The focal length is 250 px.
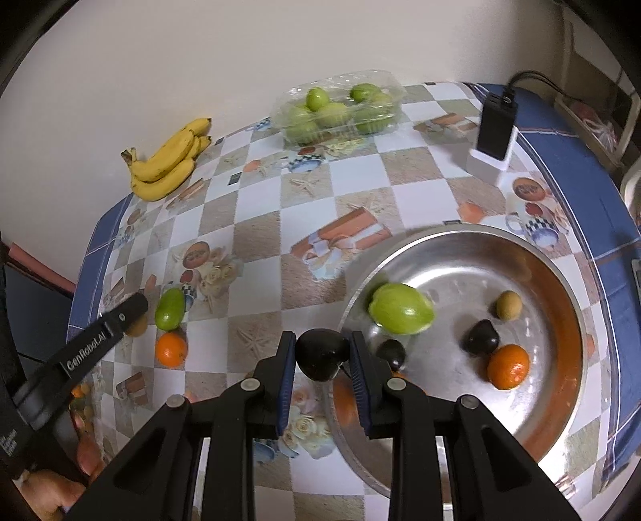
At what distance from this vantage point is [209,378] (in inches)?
9.31

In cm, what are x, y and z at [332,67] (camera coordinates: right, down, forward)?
(2.3, -37.1, 32.1)

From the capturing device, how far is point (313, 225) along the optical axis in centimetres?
26.8

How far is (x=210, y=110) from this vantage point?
0.373 m

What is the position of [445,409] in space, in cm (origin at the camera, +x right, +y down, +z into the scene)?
(4.2, 4.5, 6.6)

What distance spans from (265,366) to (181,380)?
23.4 cm

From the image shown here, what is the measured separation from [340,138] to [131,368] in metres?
0.473

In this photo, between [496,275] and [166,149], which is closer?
[496,275]

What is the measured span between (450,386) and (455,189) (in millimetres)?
206

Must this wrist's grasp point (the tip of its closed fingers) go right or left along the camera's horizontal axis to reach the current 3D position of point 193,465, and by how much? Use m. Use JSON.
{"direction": "left", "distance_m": 0.039}

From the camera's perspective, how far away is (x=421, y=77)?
0.319 m

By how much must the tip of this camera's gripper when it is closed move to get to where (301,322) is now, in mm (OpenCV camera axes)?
(-18, 8, 102)

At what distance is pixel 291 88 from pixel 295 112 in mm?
118

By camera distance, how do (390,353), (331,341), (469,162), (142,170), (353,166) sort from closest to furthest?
(331,341) < (390,353) < (469,162) < (353,166) < (142,170)

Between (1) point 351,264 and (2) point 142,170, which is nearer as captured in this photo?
(1) point 351,264

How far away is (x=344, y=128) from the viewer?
11.55 inches

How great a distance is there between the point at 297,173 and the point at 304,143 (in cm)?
6.3

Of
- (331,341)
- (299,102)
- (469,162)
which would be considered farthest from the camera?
(299,102)

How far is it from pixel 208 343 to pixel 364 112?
0.343 meters

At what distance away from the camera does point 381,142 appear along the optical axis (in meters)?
0.292

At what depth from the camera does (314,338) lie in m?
0.116

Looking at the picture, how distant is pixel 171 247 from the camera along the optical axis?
13.25 inches

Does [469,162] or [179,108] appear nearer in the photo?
[469,162]

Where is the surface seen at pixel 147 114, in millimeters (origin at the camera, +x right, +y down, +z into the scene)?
(-361, -340, 335)

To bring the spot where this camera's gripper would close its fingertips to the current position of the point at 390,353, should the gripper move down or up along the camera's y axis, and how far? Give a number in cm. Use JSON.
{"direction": "down", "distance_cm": 2.4}

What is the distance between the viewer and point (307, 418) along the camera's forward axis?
0.636 feet

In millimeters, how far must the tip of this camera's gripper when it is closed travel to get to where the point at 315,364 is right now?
20
